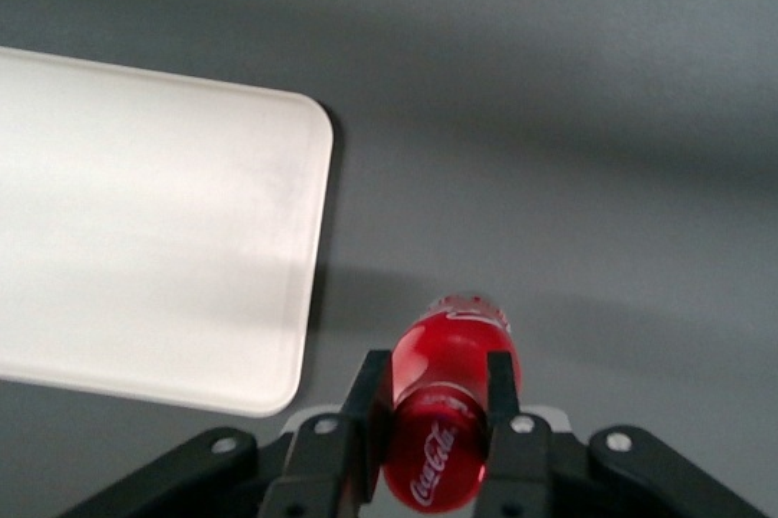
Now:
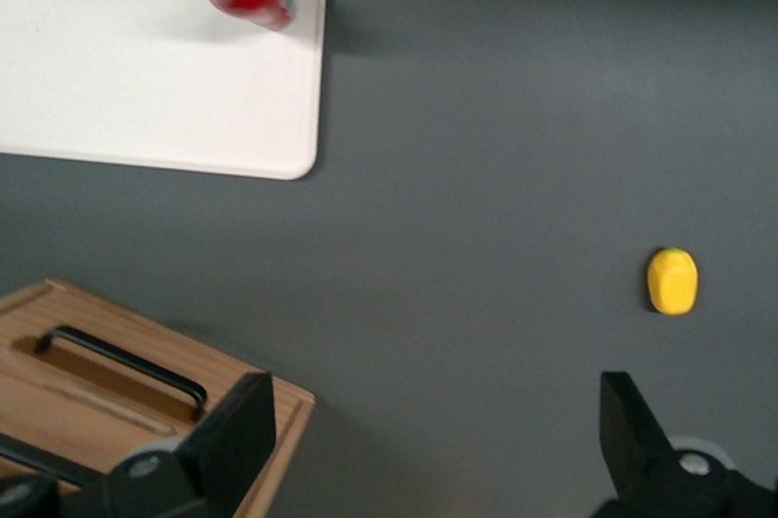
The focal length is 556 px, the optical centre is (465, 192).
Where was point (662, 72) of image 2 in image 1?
[775, 300]
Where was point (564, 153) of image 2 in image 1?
[637, 400]
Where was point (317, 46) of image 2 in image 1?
[313, 242]
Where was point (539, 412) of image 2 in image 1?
out of view
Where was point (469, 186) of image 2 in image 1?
hidden
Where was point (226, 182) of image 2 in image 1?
[176, 411]
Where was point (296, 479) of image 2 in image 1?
out of view
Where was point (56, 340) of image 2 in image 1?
out of view
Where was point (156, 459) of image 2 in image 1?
on the gripper
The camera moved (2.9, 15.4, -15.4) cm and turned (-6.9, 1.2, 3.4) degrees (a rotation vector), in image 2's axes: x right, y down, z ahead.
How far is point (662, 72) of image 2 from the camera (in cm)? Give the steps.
Match in image 1: (775, 300)
Lens distortion: small
With the camera's turn undone = (775, 300) rotated by (6.9, -1.2, -3.4) degrees = (759, 213)
Shift in y = 213 - 72 = 141 px
Pixels from centre = 213 - 192 = 21 px
Depth = (focal length * move down - pixels from centre * move ahead) / shift = (556 * 15.4 - 21 * (-15.4)) / 141 = (8562.4 - (-323.4)) / 141 = 8885.8 / 141 = 63.0 cm
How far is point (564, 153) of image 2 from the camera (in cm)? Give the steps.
Match in image 1: (637, 400)
Lens distortion: small
With the camera's turn undone = (637, 400) rotated by (6.9, -1.2, -3.4) degrees = (628, 316)
Shift in y = 316 - 153 = 163 px
Pixels from centre = 316 - 192 = 124 px
Depth = (focal length * move down - pixels from centre * move ahead) / shift = (556 * 15.4 - 124 * (-15.4)) / 163 = (8562.4 - (-1909.6)) / 163 = 10472 / 163 = 64.2 cm
